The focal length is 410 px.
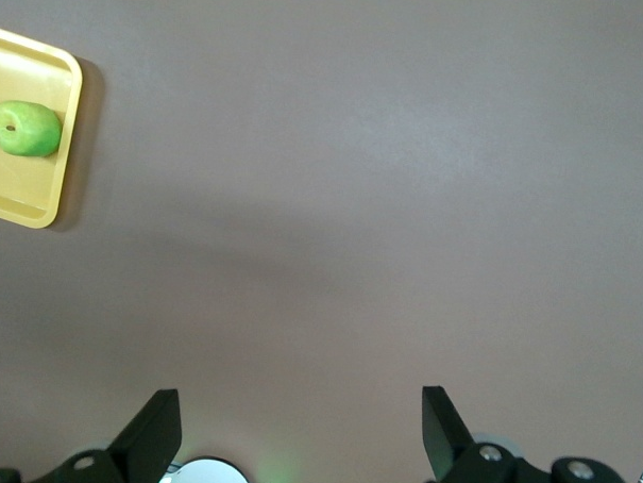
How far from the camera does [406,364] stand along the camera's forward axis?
0.66 meters

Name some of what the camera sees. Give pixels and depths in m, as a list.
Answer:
- apple (26, 130): 0.564 m
- tray (29, 206): 0.648 m

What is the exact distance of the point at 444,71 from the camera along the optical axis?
1.895 ft

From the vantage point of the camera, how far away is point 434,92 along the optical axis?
0.58 meters

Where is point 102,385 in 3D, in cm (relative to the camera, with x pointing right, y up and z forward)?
(-37.5, -24.7, 70.3)

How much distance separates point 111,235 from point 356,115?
42.6 centimetres

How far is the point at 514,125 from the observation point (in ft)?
1.91

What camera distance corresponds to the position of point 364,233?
627mm

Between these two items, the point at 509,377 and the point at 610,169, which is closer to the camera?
the point at 610,169

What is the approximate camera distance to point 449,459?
114 mm

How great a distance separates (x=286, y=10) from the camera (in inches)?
22.75

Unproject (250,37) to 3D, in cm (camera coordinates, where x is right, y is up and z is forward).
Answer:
(-10.1, 29.0, 58.8)

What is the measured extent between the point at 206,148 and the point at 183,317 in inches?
10.76

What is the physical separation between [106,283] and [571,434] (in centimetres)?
80.0

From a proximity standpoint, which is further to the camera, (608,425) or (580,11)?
(608,425)

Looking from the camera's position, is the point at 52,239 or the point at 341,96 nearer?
the point at 341,96

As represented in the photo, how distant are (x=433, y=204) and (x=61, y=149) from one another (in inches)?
21.89

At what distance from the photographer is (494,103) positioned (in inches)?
22.85
